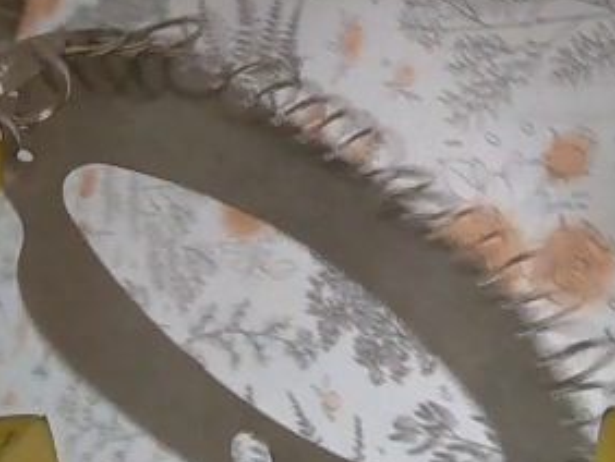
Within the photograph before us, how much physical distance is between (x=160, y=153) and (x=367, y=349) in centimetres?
20.7

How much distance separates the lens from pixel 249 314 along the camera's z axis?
16.53 inches

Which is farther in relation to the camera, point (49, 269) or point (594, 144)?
point (594, 144)

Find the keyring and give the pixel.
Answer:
(354, 234)

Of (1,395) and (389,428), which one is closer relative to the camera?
(389,428)

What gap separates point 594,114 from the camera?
292 millimetres

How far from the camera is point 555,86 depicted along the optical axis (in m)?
0.31

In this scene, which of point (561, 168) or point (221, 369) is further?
point (221, 369)

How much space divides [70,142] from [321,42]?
0.25 m

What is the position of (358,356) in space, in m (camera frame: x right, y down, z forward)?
(0.021, 0.051, 0.362)

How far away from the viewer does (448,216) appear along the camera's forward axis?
0.34 m

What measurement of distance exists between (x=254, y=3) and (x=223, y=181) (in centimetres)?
30.9

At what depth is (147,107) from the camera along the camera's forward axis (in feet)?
0.55

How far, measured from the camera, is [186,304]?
1.508 ft

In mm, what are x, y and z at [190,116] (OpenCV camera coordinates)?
(-23, -22, 164)

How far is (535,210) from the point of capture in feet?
1.00

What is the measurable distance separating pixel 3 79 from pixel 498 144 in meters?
0.20

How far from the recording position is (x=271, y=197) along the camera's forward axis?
16.7 centimetres
